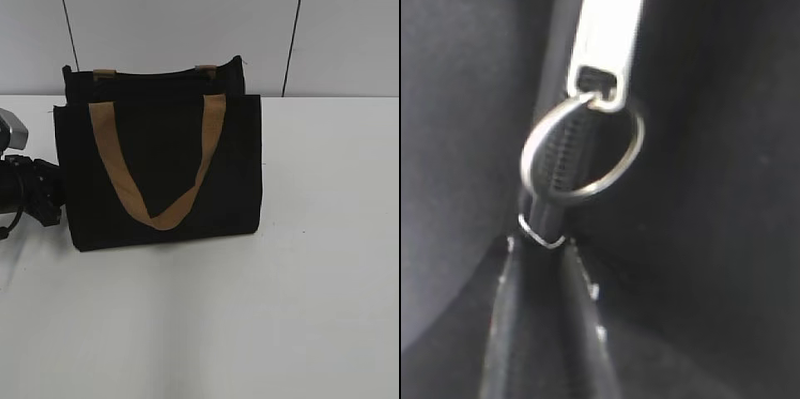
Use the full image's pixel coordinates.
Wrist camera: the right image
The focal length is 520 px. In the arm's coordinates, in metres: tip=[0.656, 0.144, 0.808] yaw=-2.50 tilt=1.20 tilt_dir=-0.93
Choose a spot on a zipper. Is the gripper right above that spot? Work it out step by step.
Zipper: pixel (556, 184)
Spot straight below the gripper: (542, 289)
Offset right in the image ≈ 0.002 m
Offset up in the image ≈ 0.009 m
Image right, in the arm's axes = (cos(yaw), sin(yaw)) = (cos(-2.50), sin(-2.50)) = (-0.801, -0.598)
Image up, in the arm's axes = (-sin(yaw), cos(yaw)) = (0.598, -0.801)
Move = offset right × image right + offset up × image up = 0.002 × (-0.801, -0.598) + 0.009 × (0.598, -0.801) = (0.004, -0.008) m
Target = tip + move = (0.656, 0.144) + (0.004, -0.008) = (0.660, 0.136) m
Length of the move = √(0.004² + (-0.008)²) = 0.009 m
Lined up (within 0.02 m)? 0.009 < 0.02, so yes
